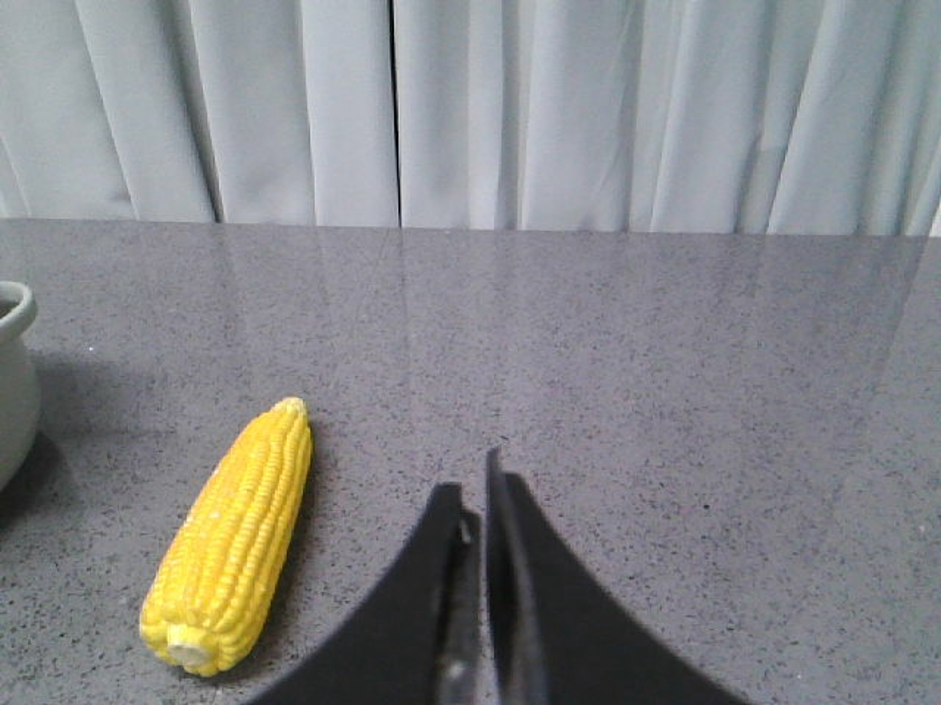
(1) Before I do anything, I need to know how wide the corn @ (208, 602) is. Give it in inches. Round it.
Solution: 2 in
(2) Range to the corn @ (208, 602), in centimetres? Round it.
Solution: 30 cm
